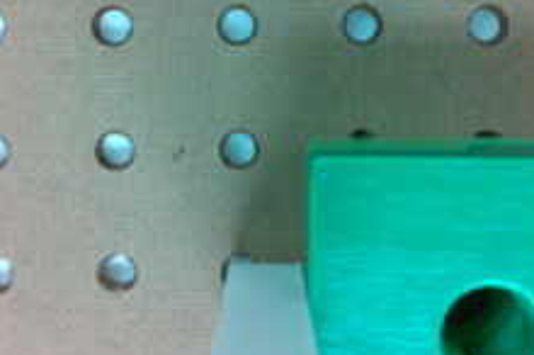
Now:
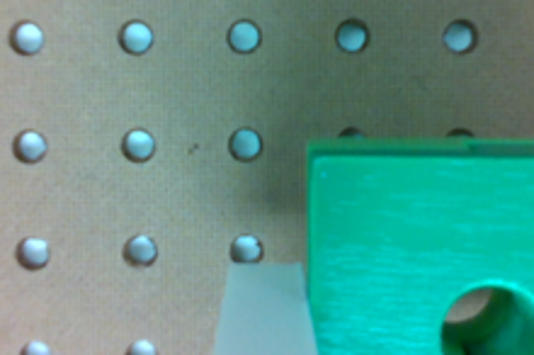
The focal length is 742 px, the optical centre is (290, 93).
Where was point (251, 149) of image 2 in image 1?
[245, 154]
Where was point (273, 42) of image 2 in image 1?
[270, 31]
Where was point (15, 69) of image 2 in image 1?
out of view
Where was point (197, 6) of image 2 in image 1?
out of view
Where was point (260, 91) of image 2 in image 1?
[256, 87]
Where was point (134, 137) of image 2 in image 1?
[111, 140]
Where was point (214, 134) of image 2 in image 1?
[203, 138]
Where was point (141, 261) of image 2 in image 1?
[119, 283]
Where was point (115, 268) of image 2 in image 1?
[88, 292]
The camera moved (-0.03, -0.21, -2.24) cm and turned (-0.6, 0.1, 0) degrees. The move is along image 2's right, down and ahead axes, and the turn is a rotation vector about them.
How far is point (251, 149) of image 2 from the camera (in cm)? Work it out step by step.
Same point in image 1: (245, 154)
Lens distortion: small
Without the rotation = (245, 154) rotated by (0.6, -0.1, 0) degrees = (244, 146)
Shift in x = 244 - 251 = -7 px, too small to triangulate
Depth: about 17.3 cm
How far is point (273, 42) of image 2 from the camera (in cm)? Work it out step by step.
Same point in image 1: (270, 31)
Lens distortion: small
Without the rotation = (270, 31) rotated by (0.6, -0.1, 0) degrees = (269, 23)
Shift in y = 23 - 42 = -19 px
Pixels from centre = 23 - 93 = -70 px
Depth = (focal length * move down - pixels from centre * move ahead) / shift = (742 * (-0.21) - (-70) * (-2.24)) / (-19) = (-155.82 - 156.8) / (-19) = -312.62 / (-19) = 16.5 cm
